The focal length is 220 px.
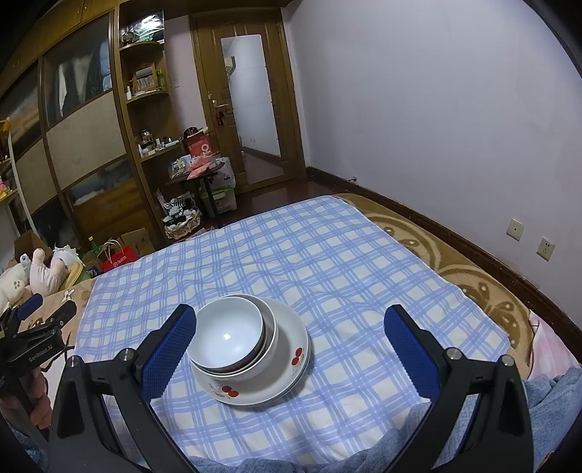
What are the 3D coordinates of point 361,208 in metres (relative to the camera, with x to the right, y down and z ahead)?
(0.221, -0.102, 0.667)

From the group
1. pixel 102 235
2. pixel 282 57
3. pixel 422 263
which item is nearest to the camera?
pixel 422 263

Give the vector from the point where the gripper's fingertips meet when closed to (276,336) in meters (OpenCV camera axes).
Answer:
(-0.018, 0.084, 0.137)

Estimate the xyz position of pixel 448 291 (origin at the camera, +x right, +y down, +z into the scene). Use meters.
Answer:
(0.296, 0.093, 0.337)

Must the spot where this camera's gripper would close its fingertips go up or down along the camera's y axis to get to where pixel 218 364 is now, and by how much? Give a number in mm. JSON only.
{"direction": "down", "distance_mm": 111}

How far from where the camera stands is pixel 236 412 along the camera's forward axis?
240mm

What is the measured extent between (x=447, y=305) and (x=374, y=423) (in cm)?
23.4

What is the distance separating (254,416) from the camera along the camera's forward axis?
23.5 cm

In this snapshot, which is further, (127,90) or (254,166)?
(254,166)

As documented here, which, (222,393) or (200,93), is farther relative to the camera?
(200,93)

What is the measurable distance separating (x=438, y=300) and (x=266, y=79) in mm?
2297

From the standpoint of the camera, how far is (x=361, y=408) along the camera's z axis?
0.218 meters

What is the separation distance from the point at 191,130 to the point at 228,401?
1.959m

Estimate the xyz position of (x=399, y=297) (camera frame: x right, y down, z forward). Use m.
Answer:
(0.191, 0.098, 0.354)

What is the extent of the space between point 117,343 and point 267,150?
7.304 feet

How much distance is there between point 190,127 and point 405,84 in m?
1.732

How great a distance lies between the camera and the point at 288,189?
2173mm

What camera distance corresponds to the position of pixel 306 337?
1.003 ft

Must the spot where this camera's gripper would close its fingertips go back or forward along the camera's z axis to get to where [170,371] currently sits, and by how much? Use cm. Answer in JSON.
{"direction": "back", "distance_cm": 5.7}

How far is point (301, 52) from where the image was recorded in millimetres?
1588

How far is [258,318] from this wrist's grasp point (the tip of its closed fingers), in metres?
0.163

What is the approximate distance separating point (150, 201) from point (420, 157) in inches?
69.43

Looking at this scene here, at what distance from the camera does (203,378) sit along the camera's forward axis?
0.270m

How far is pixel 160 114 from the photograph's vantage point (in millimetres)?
1273

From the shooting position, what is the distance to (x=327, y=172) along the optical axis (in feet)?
6.948

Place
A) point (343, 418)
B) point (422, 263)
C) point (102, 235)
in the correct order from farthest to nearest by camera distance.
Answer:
point (102, 235) > point (422, 263) > point (343, 418)

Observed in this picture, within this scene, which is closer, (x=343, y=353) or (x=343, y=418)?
(x=343, y=418)
